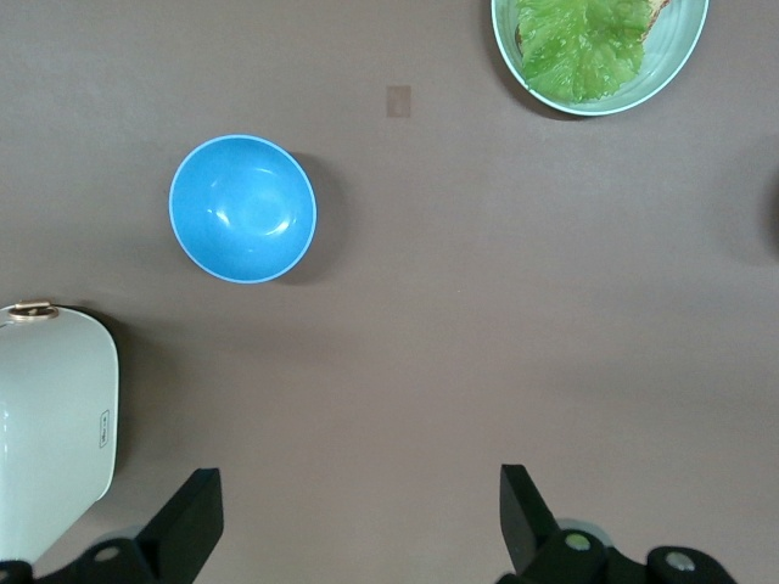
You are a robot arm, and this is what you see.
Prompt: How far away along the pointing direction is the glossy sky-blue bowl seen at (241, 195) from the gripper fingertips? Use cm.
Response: ~32.5 cm

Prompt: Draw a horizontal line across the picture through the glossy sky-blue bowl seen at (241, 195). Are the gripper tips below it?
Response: yes

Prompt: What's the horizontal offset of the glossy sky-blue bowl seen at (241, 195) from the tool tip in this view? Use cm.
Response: left: 14.4 cm

